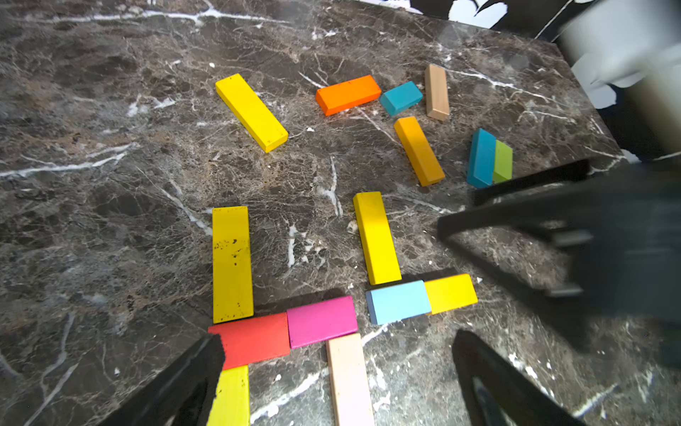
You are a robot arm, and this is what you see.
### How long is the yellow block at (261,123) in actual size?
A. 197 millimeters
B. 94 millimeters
B. 94 millimeters

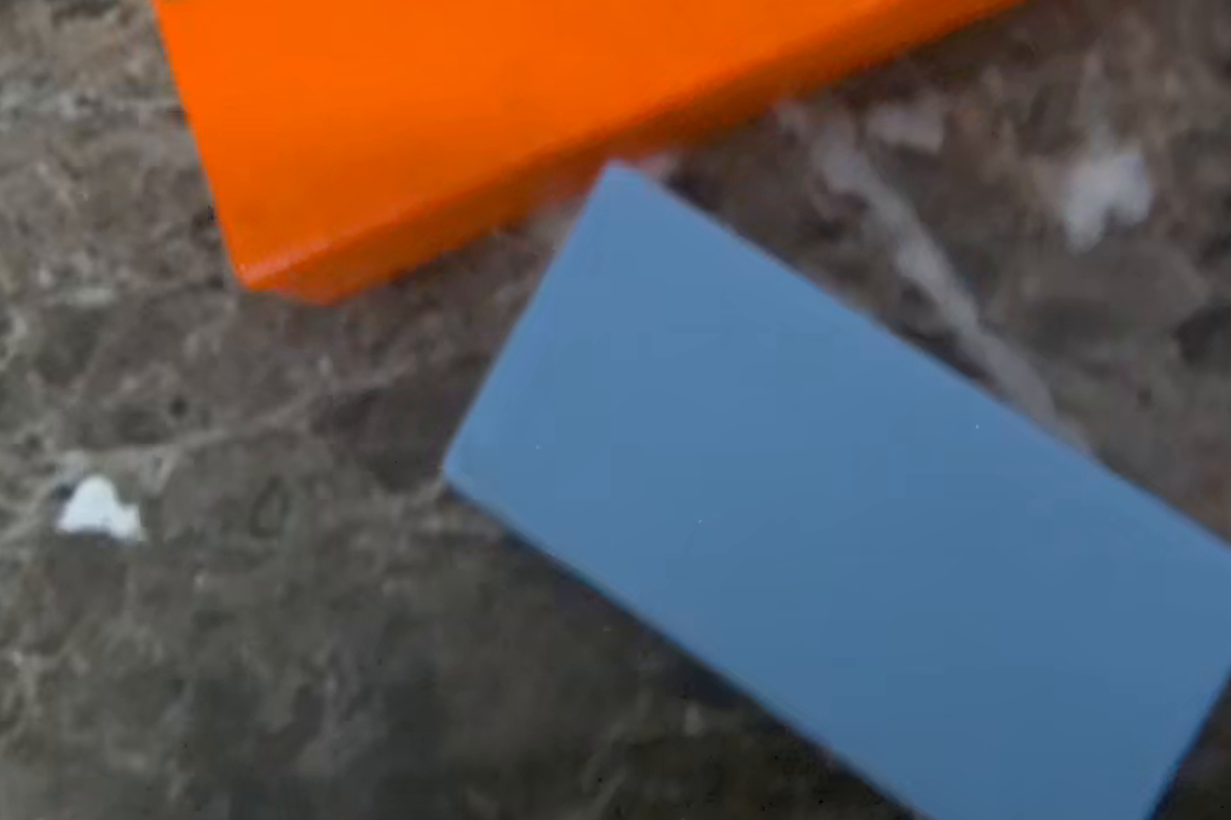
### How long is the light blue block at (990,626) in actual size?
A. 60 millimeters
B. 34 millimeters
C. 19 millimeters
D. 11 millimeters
A. 60 millimeters

